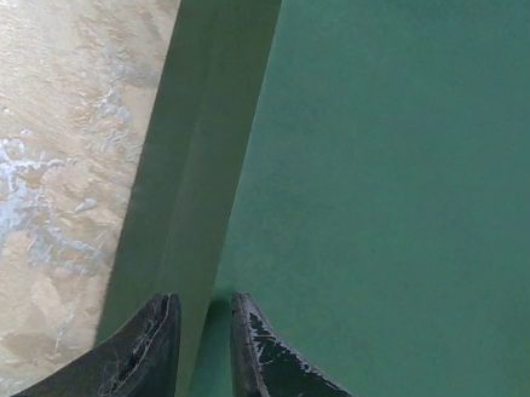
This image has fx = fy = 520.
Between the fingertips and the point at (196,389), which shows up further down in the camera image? the point at (196,389)
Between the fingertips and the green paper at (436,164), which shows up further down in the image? the fingertips
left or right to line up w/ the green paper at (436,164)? right
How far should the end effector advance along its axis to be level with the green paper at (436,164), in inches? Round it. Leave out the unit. 3
